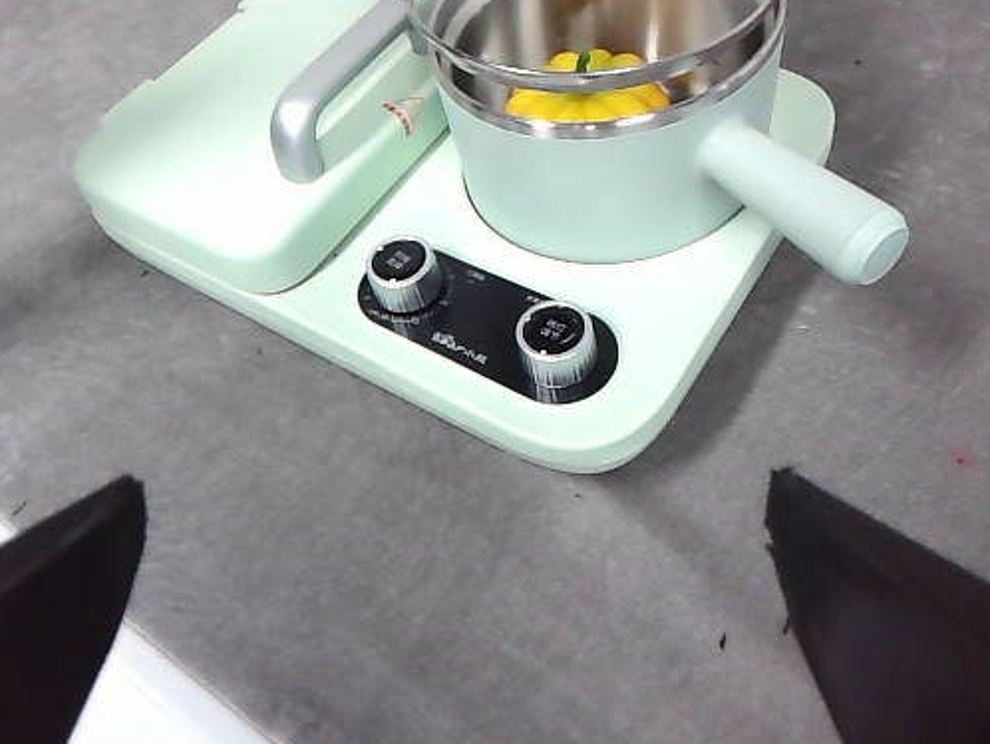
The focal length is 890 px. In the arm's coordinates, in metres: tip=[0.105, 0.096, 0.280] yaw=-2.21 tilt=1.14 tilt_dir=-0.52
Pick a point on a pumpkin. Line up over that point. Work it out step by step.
Pumpkin: at (593, 102)
Spot straight below the gripper: below the image
Gap right in the image ≈ 0.029 m
Gap up in the image ≈ 0.239 m
Image right, in the arm's axes = (cos(yaw), sin(yaw)) = (cos(-2.21), sin(-2.21)) = (-0.597, -0.803)
Image up, in the arm's axes = (-sin(yaw), cos(yaw)) = (0.803, -0.597)
Move = gap right × image right + gap up × image up = 0.029 × (-0.597, -0.803) + 0.239 × (0.803, -0.597) = (0.175, -0.166) m
Target = tip + move = (0.105, 0.096) + (0.175, -0.166) = (0.280, -0.070) m
Length of the move = √(0.175² + (-0.166)²) = 0.241 m
Lined up before moving (within 0.02 m)? 0.241 ≥ 0.02, so no
